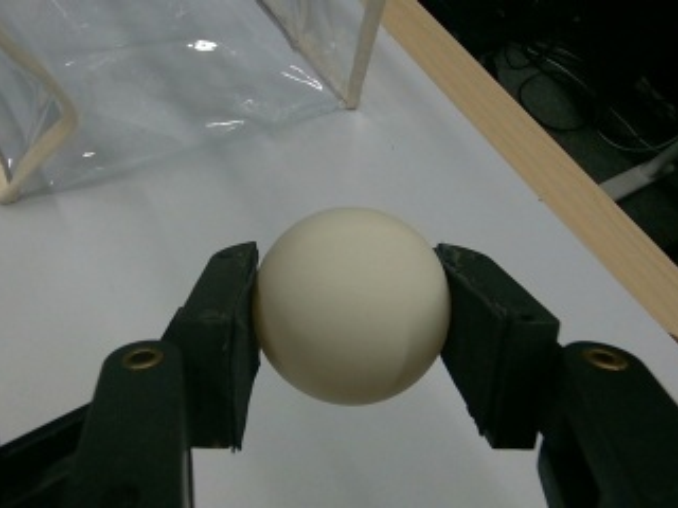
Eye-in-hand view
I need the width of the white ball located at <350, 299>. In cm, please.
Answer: Maybe 3.6 cm.
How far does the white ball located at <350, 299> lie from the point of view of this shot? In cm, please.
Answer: 8.1 cm from the camera.
